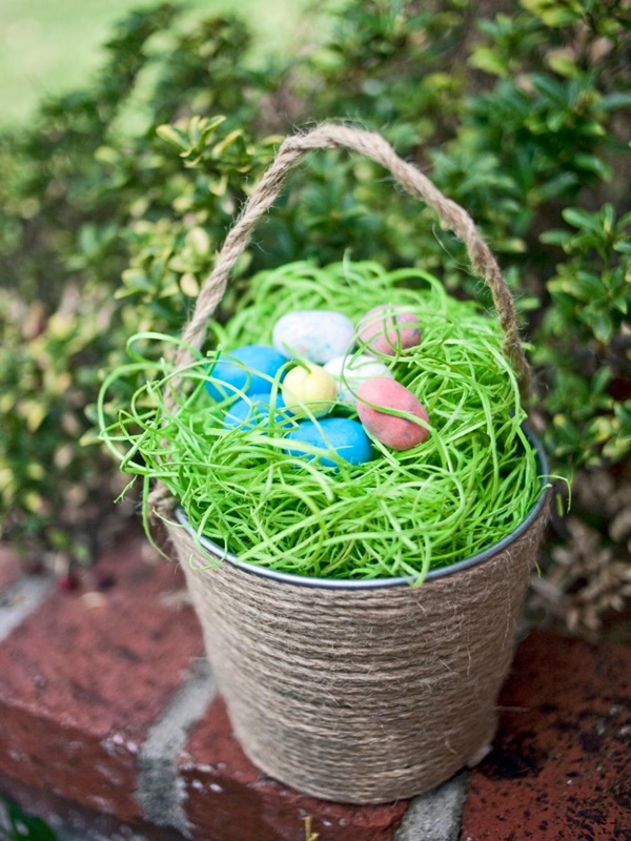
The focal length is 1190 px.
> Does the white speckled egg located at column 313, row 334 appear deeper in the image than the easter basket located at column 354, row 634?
yes
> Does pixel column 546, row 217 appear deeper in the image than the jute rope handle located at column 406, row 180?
yes
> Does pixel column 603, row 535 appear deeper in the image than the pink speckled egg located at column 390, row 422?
yes
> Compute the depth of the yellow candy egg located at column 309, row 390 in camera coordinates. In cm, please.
40.2
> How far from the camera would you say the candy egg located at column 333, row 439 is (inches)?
15.3
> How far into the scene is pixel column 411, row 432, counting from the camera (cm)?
38.5
